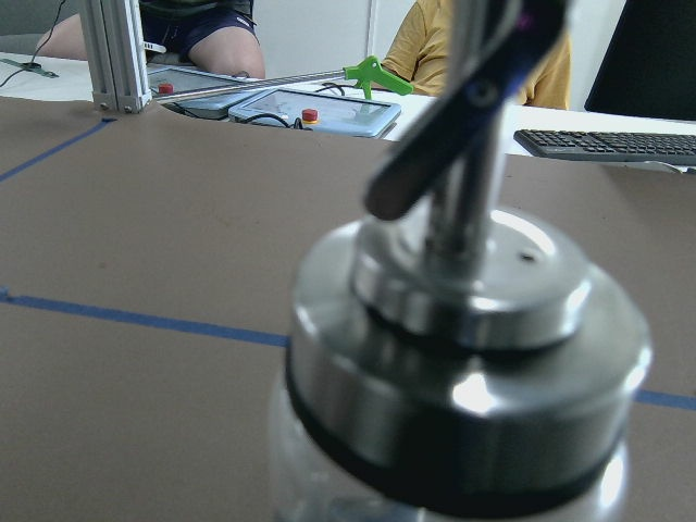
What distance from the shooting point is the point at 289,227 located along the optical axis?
43.2 centimetres

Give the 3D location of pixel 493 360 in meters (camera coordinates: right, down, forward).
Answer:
(0.026, 0.018, 0.091)

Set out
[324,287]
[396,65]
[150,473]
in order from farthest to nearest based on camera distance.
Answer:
[396,65]
[150,473]
[324,287]

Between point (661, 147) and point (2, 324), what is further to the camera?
point (661, 147)

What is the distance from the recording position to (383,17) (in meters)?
2.322

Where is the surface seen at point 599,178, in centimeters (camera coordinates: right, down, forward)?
(28.9, -9.3, 57.9)

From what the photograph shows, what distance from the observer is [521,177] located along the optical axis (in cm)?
56.7

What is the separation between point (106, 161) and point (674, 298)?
53.8cm

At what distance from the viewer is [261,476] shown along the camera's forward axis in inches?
9.00

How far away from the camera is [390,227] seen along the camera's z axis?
10.3 centimetres

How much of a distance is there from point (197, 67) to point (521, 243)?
1.626 metres

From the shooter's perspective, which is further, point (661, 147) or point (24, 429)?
point (661, 147)

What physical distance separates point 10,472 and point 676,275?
0.462 m

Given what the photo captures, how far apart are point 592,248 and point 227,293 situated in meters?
0.309

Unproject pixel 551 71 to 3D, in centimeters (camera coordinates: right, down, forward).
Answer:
(59.6, -55.5, 148.0)

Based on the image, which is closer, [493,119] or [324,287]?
[493,119]

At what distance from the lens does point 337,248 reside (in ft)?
0.361

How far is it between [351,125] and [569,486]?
88.6 centimetres

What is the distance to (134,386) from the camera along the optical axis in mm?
269

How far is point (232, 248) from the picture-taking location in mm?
396

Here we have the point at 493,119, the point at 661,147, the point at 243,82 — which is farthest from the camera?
the point at 243,82

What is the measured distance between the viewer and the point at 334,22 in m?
2.348

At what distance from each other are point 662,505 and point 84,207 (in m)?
0.456
